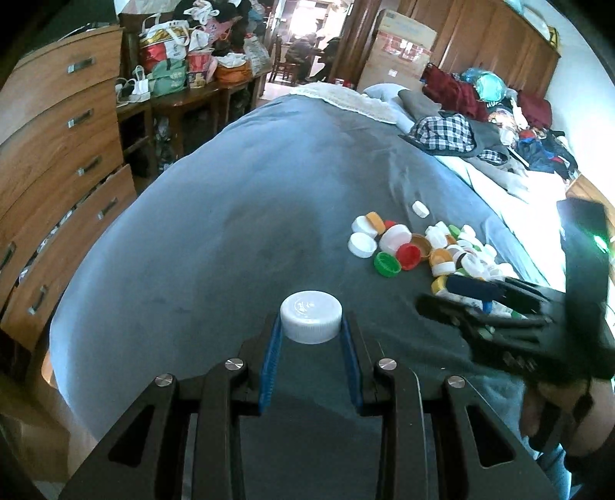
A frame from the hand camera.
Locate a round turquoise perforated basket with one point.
no round turquoise perforated basket visible

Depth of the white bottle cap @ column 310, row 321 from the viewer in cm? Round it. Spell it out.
eleven centimetres

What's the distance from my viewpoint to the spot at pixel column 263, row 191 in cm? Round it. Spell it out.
twenty-seven centimetres

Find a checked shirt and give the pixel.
column 446, row 131

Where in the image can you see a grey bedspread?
column 231, row 231

